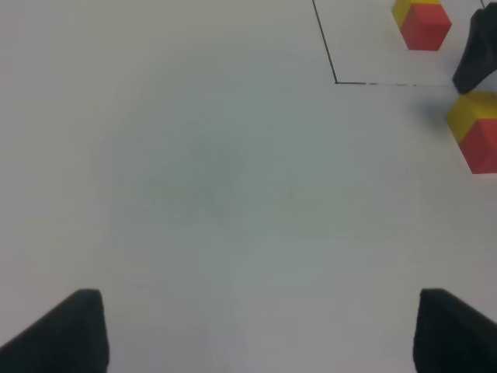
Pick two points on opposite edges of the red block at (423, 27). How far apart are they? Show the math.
Real span ~ 5.9 cm
Edge pixels: (402, 27), (450, 27)
Span in pixels = 450 - 402 = 48 px
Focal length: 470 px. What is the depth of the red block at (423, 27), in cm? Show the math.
Distance = focal length * real span / span in pixels = 470 * 5.9 / 48 = 57.8 cm
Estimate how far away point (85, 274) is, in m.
0.365
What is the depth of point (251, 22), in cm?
59.0
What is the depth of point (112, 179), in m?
0.422
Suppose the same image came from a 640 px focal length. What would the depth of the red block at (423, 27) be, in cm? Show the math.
Distance = focal length * real span / span in pixels = 640 * 5.9 / 48 = 78.7 cm
